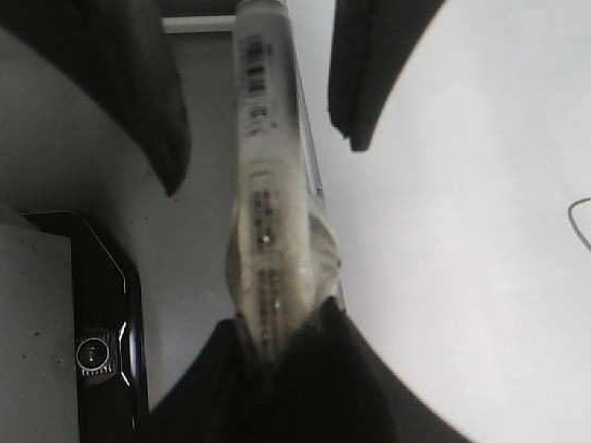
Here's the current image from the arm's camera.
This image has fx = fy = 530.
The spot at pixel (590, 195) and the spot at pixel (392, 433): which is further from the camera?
the spot at pixel (590, 195)
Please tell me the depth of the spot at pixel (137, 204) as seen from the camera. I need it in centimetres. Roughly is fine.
107 cm
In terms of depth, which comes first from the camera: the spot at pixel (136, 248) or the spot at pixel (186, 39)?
the spot at pixel (136, 248)
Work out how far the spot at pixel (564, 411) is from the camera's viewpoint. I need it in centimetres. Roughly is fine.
29 cm
